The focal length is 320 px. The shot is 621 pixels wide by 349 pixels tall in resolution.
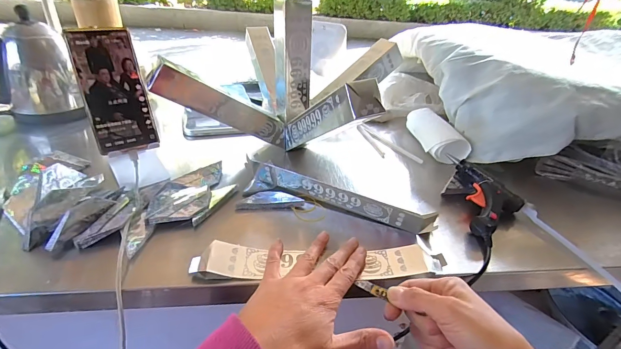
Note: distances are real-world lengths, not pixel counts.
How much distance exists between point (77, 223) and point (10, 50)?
0.369 m

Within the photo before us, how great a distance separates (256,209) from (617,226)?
612 millimetres

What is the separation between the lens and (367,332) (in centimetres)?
28.0

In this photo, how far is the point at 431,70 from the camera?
2.034ft

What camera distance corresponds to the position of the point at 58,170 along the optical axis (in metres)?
0.408

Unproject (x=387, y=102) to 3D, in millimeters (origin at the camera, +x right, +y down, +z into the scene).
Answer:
(165, -154, 691)

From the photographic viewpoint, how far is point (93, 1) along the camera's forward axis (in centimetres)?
61.1

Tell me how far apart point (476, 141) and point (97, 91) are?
0.571 metres

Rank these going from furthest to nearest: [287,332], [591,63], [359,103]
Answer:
1. [591,63]
2. [359,103]
3. [287,332]

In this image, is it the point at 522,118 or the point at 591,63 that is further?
the point at 591,63

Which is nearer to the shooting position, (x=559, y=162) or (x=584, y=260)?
(x=584, y=260)

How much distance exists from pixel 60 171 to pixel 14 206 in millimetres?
65

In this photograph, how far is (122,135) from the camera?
1.394ft

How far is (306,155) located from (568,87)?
1.371 feet

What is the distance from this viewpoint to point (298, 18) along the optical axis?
0.441 meters

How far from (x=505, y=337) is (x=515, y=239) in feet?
0.780

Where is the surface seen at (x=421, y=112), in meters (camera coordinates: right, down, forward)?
(0.214, -0.120, 0.623)

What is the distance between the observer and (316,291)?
29.4cm

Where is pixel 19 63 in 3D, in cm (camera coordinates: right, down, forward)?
(-47.1, -17.9, 52.3)

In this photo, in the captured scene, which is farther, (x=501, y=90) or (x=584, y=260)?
(x=501, y=90)

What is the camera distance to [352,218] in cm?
42.4

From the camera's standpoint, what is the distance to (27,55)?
52.6 centimetres

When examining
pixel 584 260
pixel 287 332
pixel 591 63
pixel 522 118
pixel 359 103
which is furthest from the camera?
pixel 591 63
